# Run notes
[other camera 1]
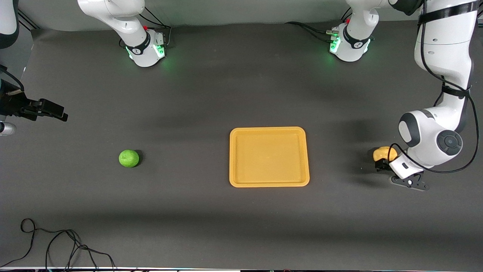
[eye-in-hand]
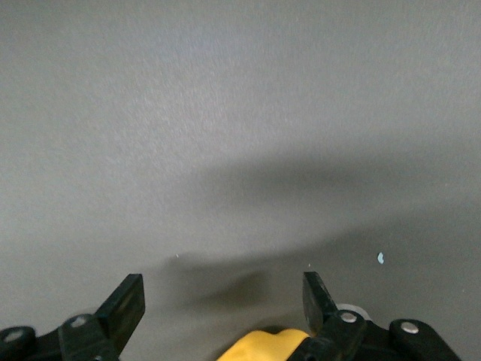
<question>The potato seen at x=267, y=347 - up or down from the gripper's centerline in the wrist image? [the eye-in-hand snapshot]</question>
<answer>down</answer>
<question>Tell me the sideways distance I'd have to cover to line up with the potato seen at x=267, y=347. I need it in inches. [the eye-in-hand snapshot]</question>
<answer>right by 1.0 inches</answer>
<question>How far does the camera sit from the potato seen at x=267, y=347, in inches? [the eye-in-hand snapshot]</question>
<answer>6.5 inches</answer>
